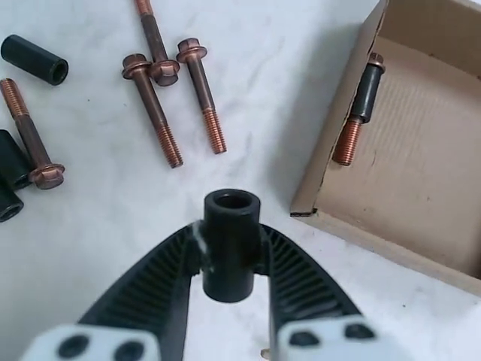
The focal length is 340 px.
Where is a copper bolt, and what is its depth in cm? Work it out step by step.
Location: (136, 64)
Edge pixels: (132, 55), (165, 156)
Span in the image = √((165 - 132)² + (156 - 55)²) = 106 px
Actual span ≈ 6.5 cm
Depth = focal length × actual span / span in the image = 340 × 6.5 / 106 = 20.8 cm
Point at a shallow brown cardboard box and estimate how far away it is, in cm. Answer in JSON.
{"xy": [404, 202], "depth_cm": 23.0}
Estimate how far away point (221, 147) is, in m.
0.220
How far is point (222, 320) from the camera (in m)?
0.216
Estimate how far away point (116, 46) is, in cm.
22.7
